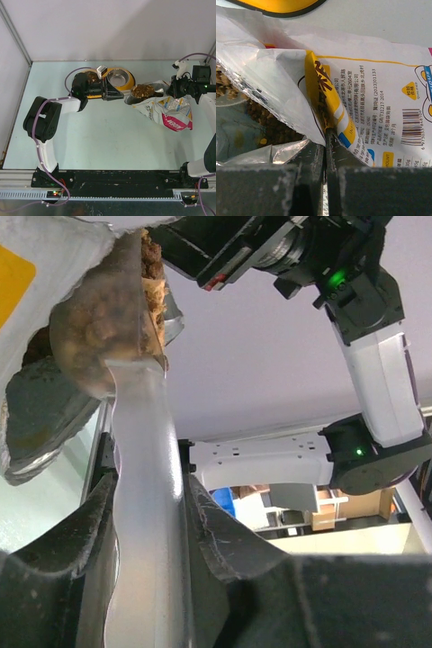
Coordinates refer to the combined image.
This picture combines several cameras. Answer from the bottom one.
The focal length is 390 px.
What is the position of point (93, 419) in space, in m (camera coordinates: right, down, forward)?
(-0.202, -0.022, 0.618)

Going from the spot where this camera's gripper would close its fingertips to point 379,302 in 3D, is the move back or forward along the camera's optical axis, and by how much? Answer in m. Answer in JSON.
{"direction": "forward", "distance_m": 0.235}

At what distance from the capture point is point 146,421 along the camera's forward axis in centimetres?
13.1

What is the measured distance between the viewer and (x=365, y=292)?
0.377m

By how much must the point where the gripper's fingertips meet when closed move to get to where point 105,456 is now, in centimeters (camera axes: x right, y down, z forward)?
(-15.6, 2.2, 45.9)

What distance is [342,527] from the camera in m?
3.858

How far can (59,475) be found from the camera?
472 millimetres

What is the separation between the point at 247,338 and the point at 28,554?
76.0cm

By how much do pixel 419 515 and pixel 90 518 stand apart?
4.282m

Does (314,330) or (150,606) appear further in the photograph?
(314,330)

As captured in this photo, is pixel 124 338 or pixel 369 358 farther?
pixel 369 358

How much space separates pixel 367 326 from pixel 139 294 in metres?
0.316

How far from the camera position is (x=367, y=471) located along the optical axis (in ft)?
1.746

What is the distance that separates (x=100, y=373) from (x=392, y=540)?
4216 millimetres

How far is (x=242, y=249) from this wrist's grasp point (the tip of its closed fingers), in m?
0.222

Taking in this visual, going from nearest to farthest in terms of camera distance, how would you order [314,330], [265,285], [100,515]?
[100,515] → [265,285] → [314,330]

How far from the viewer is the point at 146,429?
12.9 centimetres

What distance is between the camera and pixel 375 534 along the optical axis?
12.644ft

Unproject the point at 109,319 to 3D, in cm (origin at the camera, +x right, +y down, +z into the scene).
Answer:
(-4.0, -4.3, 14.1)

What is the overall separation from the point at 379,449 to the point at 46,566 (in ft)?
1.705

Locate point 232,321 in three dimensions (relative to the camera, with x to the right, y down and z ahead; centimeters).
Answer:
(2.9, -21.6, 76.3)

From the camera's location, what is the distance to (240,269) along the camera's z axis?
316 millimetres

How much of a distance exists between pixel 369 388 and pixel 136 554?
41.2 centimetres

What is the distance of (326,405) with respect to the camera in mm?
935

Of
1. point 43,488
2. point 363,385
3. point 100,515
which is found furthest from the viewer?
point 363,385

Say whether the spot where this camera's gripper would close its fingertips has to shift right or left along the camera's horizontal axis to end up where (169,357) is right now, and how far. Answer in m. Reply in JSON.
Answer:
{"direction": "left", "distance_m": 0.075}

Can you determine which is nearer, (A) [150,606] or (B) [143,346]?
(A) [150,606]
